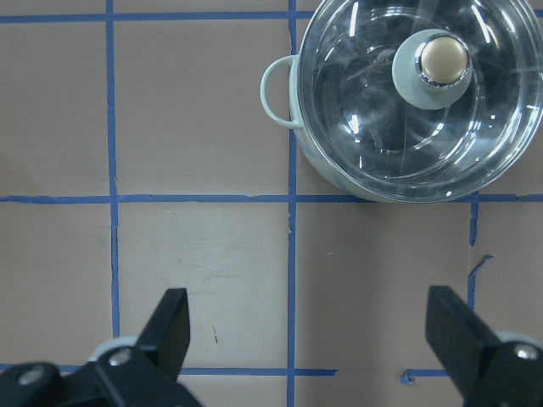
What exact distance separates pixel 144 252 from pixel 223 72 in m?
0.261

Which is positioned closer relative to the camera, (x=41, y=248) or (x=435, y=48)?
(x=435, y=48)

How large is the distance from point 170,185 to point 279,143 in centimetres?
15.5

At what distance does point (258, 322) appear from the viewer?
0.535 meters

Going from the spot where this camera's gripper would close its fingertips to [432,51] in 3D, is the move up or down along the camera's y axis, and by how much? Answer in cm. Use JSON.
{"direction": "up", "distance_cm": 16.1}

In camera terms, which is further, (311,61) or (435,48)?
(311,61)

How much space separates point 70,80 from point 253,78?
24.1 centimetres

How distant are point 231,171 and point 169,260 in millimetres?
146

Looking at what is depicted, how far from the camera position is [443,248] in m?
0.524

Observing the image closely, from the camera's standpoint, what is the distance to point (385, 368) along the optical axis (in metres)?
0.535

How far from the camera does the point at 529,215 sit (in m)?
0.519

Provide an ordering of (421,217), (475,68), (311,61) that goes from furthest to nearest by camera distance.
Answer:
1. (421,217)
2. (475,68)
3. (311,61)

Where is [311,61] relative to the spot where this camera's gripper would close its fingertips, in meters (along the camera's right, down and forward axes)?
(0.021, -0.175, 0.225)

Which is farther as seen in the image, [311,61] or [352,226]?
[352,226]

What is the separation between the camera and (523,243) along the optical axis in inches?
20.51

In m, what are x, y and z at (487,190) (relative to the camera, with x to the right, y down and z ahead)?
(0.273, -0.015, 0.518)

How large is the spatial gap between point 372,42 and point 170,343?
15.70 inches

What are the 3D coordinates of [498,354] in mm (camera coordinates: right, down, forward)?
(57, 39, 102)

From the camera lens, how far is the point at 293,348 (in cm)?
53.7

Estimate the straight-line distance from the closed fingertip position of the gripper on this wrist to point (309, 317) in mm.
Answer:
393

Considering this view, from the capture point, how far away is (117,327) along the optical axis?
541 mm

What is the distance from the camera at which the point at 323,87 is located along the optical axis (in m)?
0.415

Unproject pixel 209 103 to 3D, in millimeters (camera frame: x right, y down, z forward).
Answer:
(-91, -130, 522)

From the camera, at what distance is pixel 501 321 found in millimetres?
528

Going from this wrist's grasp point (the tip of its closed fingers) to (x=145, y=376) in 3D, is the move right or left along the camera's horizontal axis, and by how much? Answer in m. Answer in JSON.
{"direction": "left", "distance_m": 0.042}

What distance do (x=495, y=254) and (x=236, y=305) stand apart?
351 mm

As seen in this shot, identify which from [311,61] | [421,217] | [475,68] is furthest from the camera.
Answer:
[421,217]
